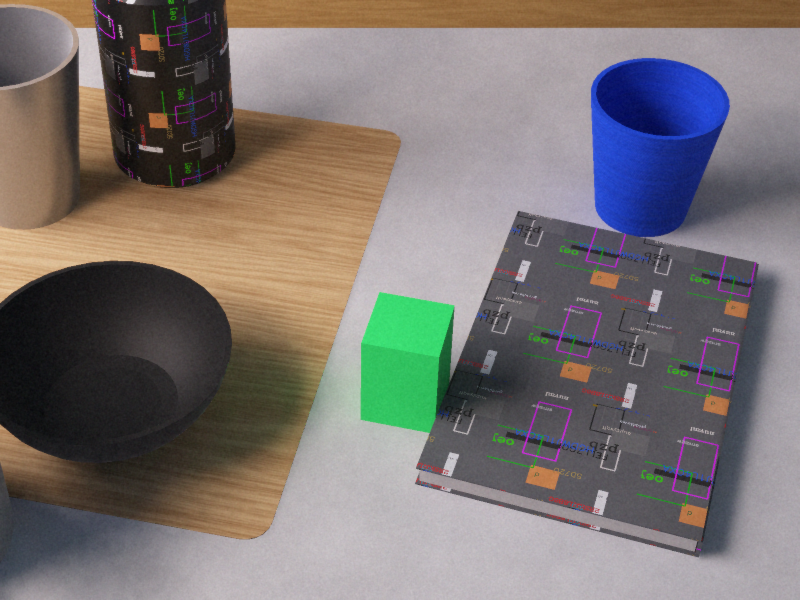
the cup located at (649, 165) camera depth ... 80.1 centimetres
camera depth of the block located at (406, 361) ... 70.3 centimetres
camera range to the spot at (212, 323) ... 73.6 centimetres
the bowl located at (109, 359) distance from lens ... 75.8 centimetres
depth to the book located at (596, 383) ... 74.4 centimetres
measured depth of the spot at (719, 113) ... 81.5 centimetres
